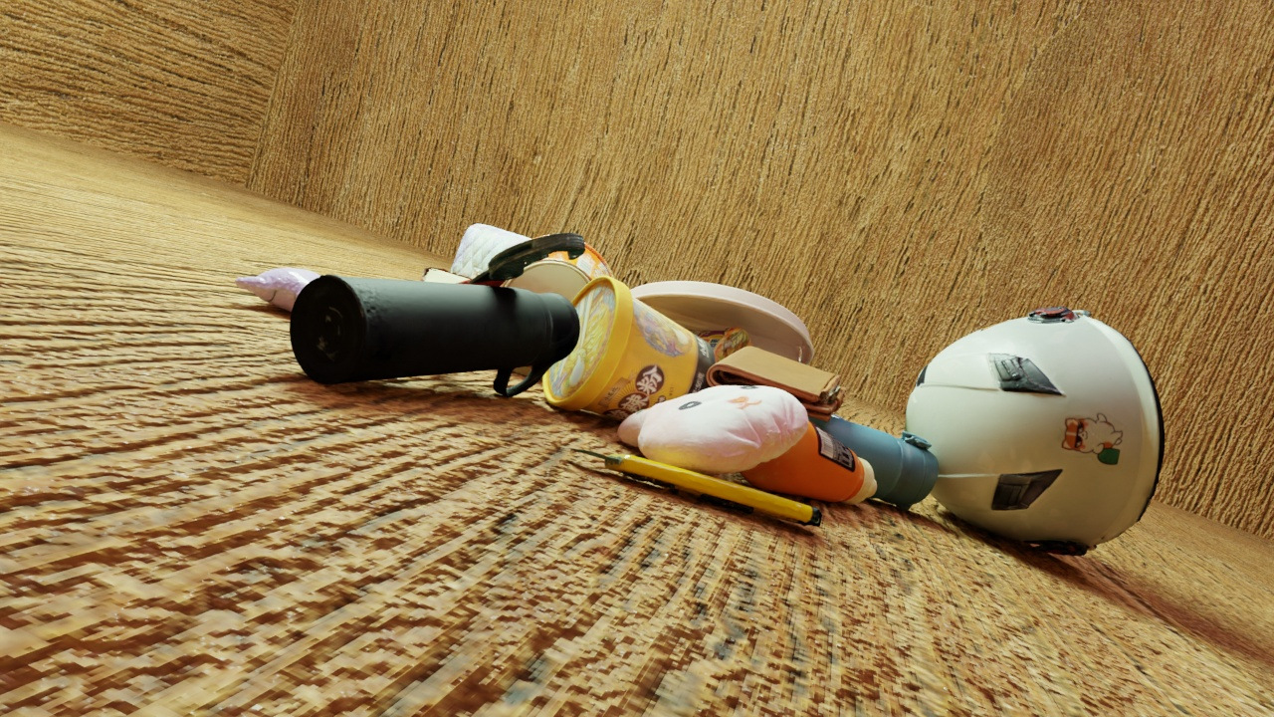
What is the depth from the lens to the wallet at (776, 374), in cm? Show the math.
Edges: (716, 362), (843, 401)
True size across the line of sight ≈ 11.5 cm
Apparent size = √((843 − 716)² + (401 − 362)²) = 133 px
Focal length ≈ 910 px
Distance = focal length × true size / apparent size = 910 × 11.5 / 133 = 78.7 cm
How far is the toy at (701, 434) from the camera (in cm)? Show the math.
Edges: (619, 439), (809, 421)
True size across the line of sight ≈ 13.9 cm
Apparent size = √((809 − 619)² + (439 − 421)²) = 191 px
Distance = focal length × true size / apparent size = 910 × 13.9 / 191 = 66.2 cm
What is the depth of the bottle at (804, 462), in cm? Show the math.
Edges: (743, 471), (874, 494)
True size across the line of sight ≈ 10.7 cm
Apparent size = √((874 − 743)² + (494 − 471)²) = 133 px
Distance = focal length × true size / apparent size = 910 × 10.7 / 133 = 73.2 cm
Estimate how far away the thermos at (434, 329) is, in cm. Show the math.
Edges: (290, 325), (576, 345)
True size across the line of sight ≈ 20.9 cm
Apparent size = √((576 − 290)² + (345 − 325)²) = 287 px
Distance = focal length × true size / apparent size = 910 × 20.9 / 287 = 66.3 cm
